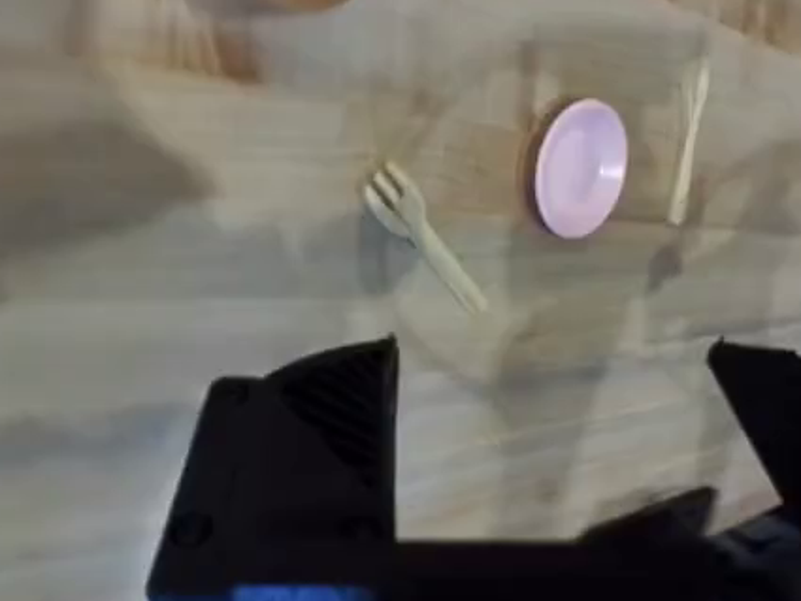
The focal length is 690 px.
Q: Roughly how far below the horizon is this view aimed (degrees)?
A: 49
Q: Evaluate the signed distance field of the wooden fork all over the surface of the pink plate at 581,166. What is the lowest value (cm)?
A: 5.4
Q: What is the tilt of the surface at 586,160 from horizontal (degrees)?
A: 4
